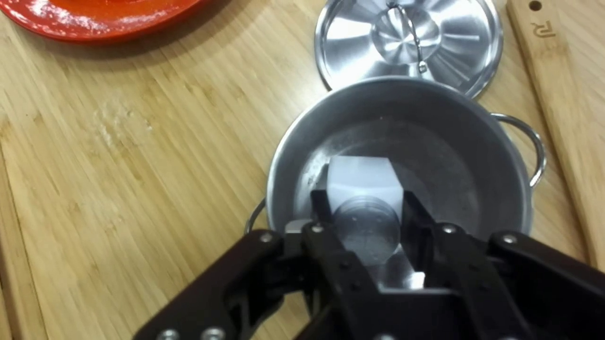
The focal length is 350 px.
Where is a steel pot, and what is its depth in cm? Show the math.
Location: (478, 180)
Opposite edges: (277, 150), (523, 162)
Span in the image = √((523 − 277)² + (162 − 150)²) = 246 px
Physical span ≈ 11.5 cm
Depth = focal length × physical span ÷ span in the image = 350 × 11.5 ÷ 246 = 16.4 cm
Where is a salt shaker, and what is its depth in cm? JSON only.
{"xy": [364, 177], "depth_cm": 16.5}
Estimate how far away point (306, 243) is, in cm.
11.6
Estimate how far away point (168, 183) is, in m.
0.244
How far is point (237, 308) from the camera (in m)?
0.096
